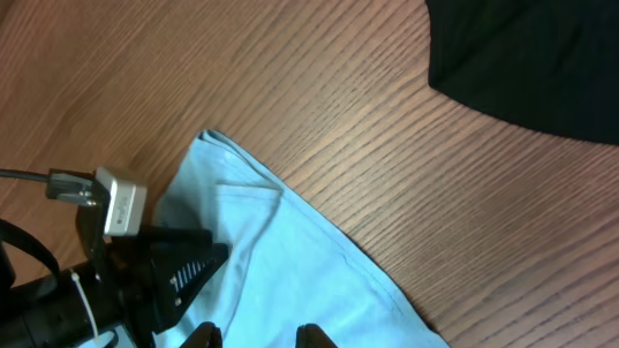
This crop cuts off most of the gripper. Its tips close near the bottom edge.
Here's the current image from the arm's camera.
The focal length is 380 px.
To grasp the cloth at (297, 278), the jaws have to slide right.
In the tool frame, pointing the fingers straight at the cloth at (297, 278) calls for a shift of 3.4cm right and 12.2cm down.
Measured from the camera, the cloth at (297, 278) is 32.7cm away.
